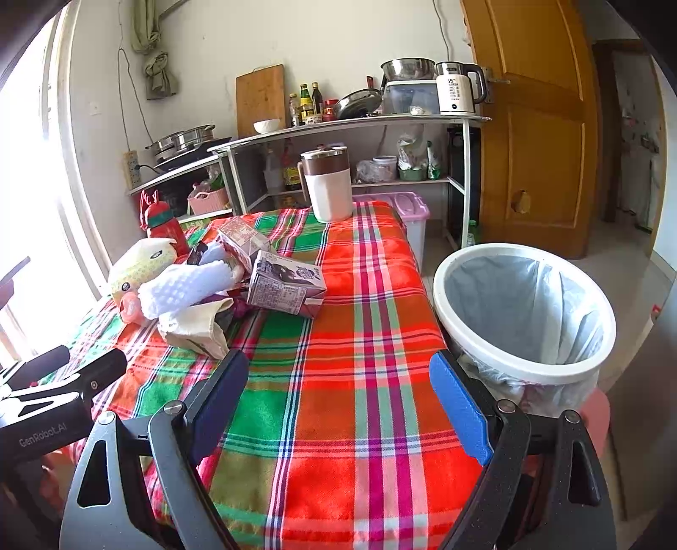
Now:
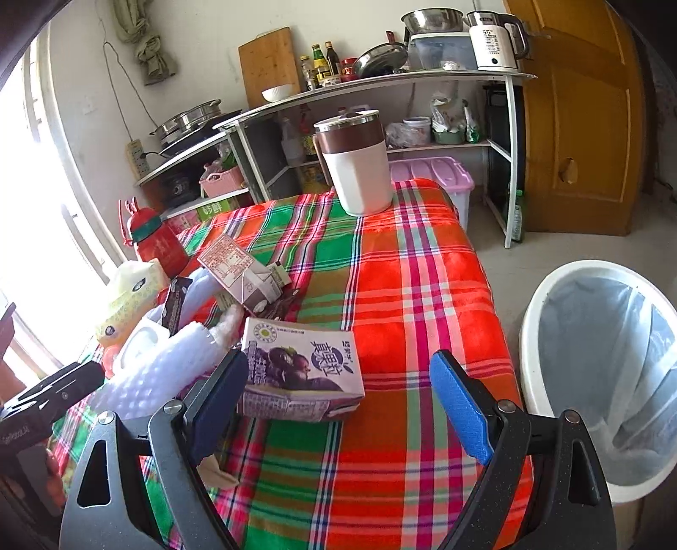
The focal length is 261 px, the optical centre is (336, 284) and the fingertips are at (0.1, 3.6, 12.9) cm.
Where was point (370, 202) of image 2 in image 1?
[336, 213]
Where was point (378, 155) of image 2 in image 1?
[344, 178]
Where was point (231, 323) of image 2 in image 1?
[236, 275]
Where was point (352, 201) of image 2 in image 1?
[323, 212]
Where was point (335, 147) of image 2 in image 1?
[314, 171]
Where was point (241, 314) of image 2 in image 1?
[242, 272]
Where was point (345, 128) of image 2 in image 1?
[322, 158]
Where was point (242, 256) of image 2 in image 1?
[250, 229]
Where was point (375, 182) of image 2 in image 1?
[341, 200]
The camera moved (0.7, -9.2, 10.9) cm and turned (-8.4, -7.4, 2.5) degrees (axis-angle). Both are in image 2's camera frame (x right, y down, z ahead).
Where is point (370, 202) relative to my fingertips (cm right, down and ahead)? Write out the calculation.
Same point in image 1: (336, 213)
Lens distortion: small
Without the rotation = (336, 213) rotated by (8.4, 7.4, -2.5) degrees = (367, 168)
Parallax in y = 168 − 202 = -34 px
Pixels from centre = 168 − 284 = -116 px
Depth = (focal length × move down − pixels from centre × move ahead) ÷ parallax = (261 × (-9.2) − (-116) × 10.9) ÷ (-34) = (-2401.2 − (-1264.4)) ÷ (-34) = -1136.8 ÷ (-34) = 33.4 cm
Right of the camera ≈ 4.6 cm
Down from the camera ≈ -11.0 cm
From the fingertips = (right, down, depth) − fingertips = (4.6, -11.0, 33.4) − (0.1, 3.6, 12.9) = (4.5, -14.6, 20.5) cm
Between the fingers? no
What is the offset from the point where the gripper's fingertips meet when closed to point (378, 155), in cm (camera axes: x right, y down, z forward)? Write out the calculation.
Same point in image 1: (344, 178)
Lens distortion: too large to triangulate
Depth by eye ≈ 29.4 cm
Right of the camera ≈ 5.2 cm
Down from the camera ≈ -16.2 cm
From the fingertips = (right, down, depth) − fingertips = (5.2, -16.2, 29.4) − (0.1, 3.6, 12.9) = (5.1, -19.8, 16.5) cm
Between the fingers? no
